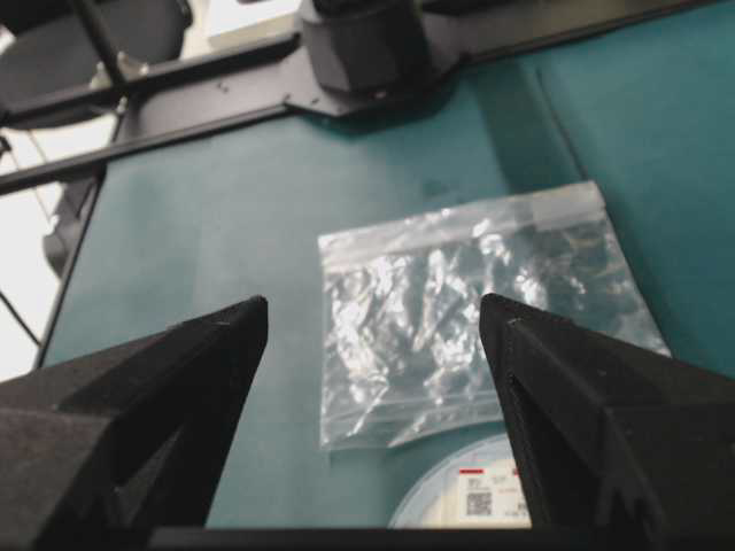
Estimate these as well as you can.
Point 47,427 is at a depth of 8.1 cm.
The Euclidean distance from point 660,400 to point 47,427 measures 7.0 cm.
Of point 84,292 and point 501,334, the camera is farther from point 84,292.
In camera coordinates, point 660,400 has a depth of 8.9 cm.
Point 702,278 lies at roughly 49.1 cm from the camera.
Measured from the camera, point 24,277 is 68.0 cm away.
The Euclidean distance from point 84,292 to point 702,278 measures 48.3 cm.
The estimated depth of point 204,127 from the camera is 76.4 cm.
